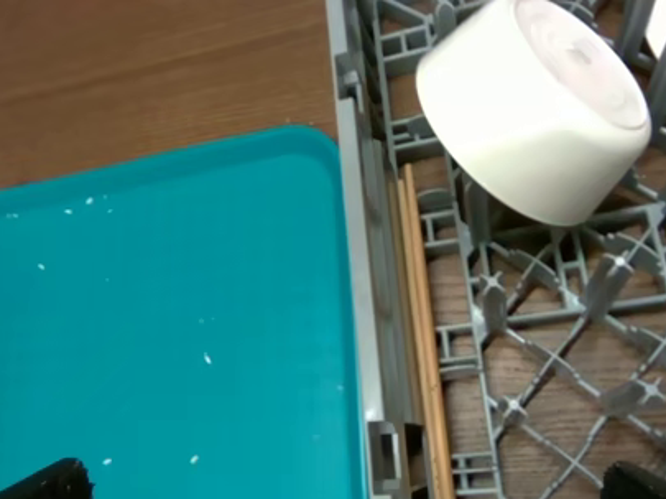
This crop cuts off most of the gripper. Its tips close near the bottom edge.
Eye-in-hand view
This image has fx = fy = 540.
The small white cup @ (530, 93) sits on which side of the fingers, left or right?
Right.
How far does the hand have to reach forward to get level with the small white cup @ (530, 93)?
Approximately 16 cm.
